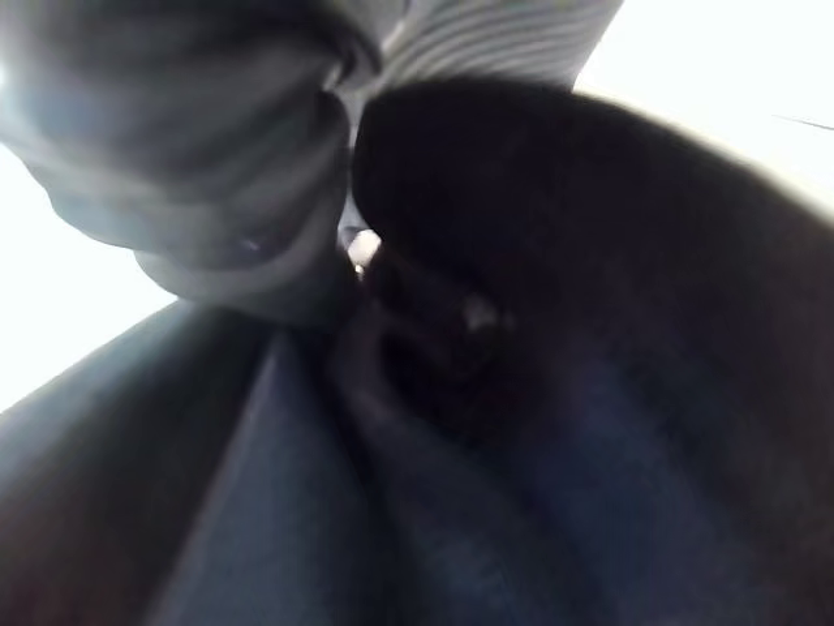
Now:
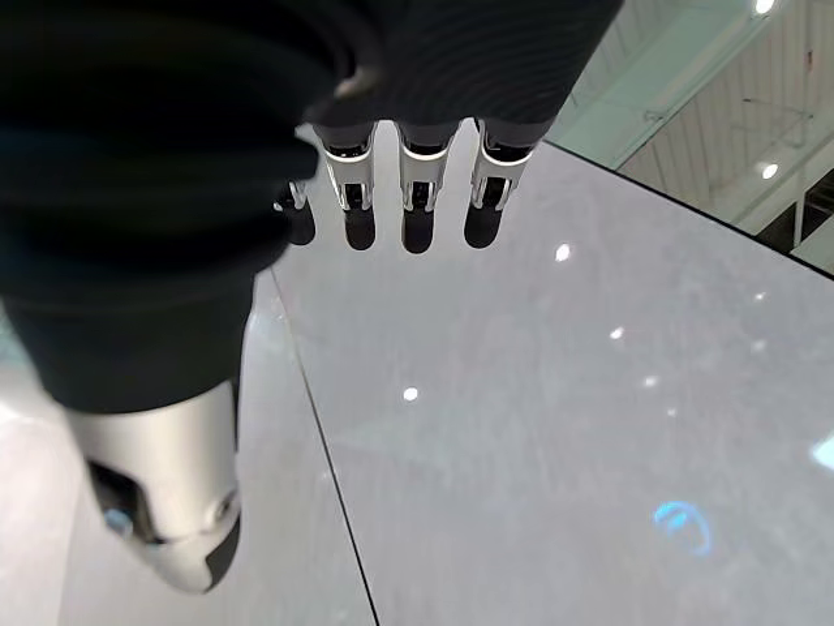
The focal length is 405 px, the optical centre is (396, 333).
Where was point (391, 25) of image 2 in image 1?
moved
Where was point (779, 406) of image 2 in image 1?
out of view
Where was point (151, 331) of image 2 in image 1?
on the gripper
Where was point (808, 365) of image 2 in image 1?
out of view
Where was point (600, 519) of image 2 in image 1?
out of view
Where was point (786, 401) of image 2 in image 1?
out of view
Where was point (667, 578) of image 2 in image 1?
out of view
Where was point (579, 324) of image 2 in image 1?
out of view
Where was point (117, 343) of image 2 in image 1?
on the gripper
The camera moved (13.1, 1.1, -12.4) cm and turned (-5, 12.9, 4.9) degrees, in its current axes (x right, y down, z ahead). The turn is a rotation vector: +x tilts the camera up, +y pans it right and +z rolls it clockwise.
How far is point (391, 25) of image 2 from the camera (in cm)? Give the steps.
Same point in image 1: it moved, so can't triangulate
Estimated depth ≈ 6.9 cm
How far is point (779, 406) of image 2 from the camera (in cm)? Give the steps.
Same point in image 1: out of view, so can't triangulate
Estimated depth ≈ 42.8 cm
